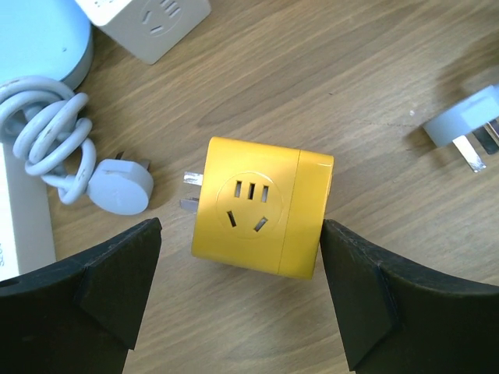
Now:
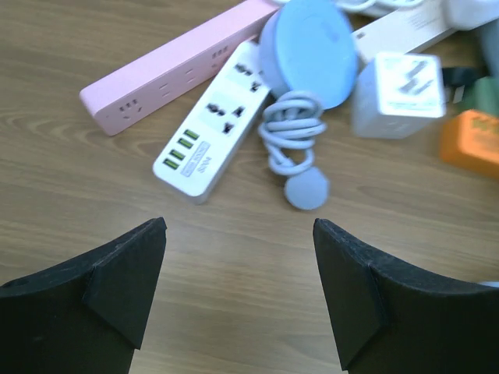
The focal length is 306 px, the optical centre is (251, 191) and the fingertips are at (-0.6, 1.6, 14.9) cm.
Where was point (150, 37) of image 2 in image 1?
out of view
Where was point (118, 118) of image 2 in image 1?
out of view
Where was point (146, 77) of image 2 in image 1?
out of view
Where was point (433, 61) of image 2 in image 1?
out of view
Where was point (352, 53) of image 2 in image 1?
out of view
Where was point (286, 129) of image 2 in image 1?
[28, 150]
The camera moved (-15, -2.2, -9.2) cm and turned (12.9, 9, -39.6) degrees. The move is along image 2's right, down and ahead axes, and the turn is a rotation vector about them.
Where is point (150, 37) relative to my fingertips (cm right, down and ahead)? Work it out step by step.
Match in image 1: out of view, so can't triangulate
Depth by eye ≈ 31.5 cm
Right of the camera ≈ -10.5 cm
Down from the camera ≈ -16.1 cm
Offset = (right, down, depth) - fingertips = (-10.5, -16.1, 31.5) - (-0.6, 1.6, 14.9) = (-9.9, -17.7, 16.6) cm
Between the fingers? no
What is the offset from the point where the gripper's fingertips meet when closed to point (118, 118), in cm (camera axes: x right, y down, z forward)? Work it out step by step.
Match in image 1: out of view, so can't triangulate
Depth by eye ≈ 26.9 cm
Right of the camera = (x - centre x) · depth / focal length = (118 - 251) · 26.9 / 306 = -11.7 cm
Down from the camera = (y - centre y) · depth / focal length = (118 - 191) · 26.9 / 306 = -6.4 cm
Offset = (right, down, depth) - fingertips = (-11.7, -6.4, 26.9) - (-0.6, 1.6, 14.9) = (-11.1, -8.0, 12.0) cm
Between the fingers? no
